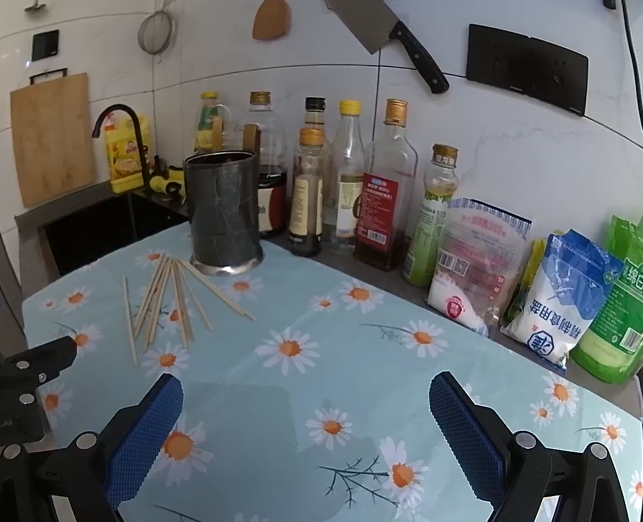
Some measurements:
Measured point to point, the chopsticks at 180,307 and the cleaver at 378,34 are forty-nine centimetres apart.
The scene depth at the chopsticks at 180,307 is thirty-six centimetres.
The camera sees the cleaver at 378,34 at a depth of thirty-seven centimetres.
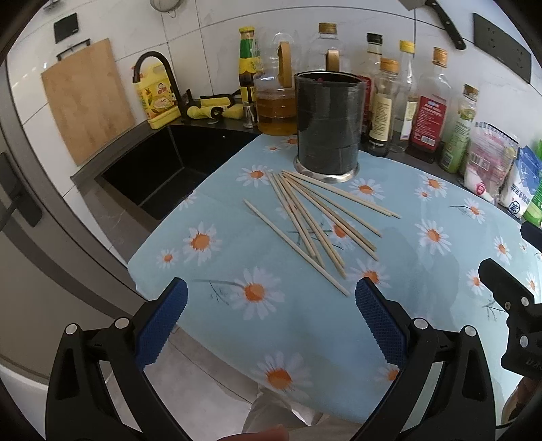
Measured point to point, the dark cylindrical utensil holder at 326,126 and the blue daisy-print cloth at 271,326 are twenty-six centimetres apart.
The scene depth at the blue daisy-print cloth at 271,326 is nineteen centimetres.
The camera sees the dark cylindrical utensil holder at 326,126 at a depth of twenty-six centimetres.
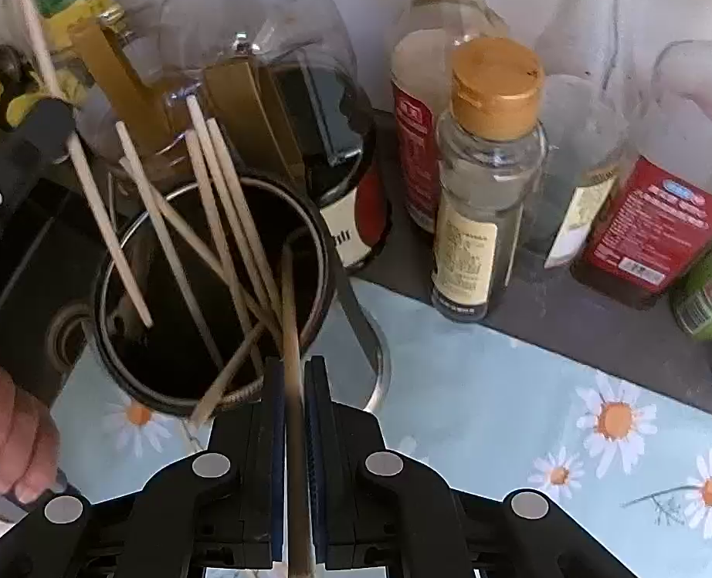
Measured point to point, the holder at 162,297 and the spot at pixel 674,387 are thirty-four centimetres apart.
The scene depth at the holder at 162,297 is twenty-one centimetres.
The camera sees the spot at pixel 234,201 at a depth of nineteen centimetres.
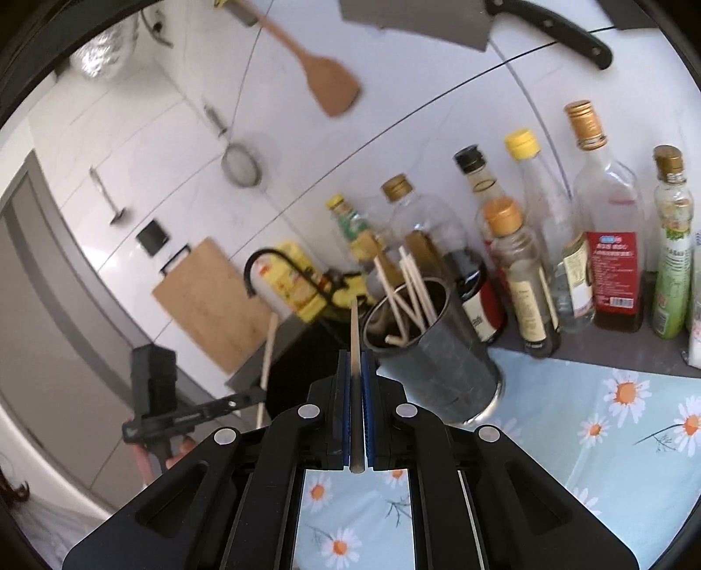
Measured point to point, the strainer at 238,166 and the wooden spatula at 324,79 are forty-six centimetres apart.
The scene depth at the holder at 443,364 is twenty-three centimetres.
The camera sees the cutting board at 210,302 at a depth of seventy-five centimetres.
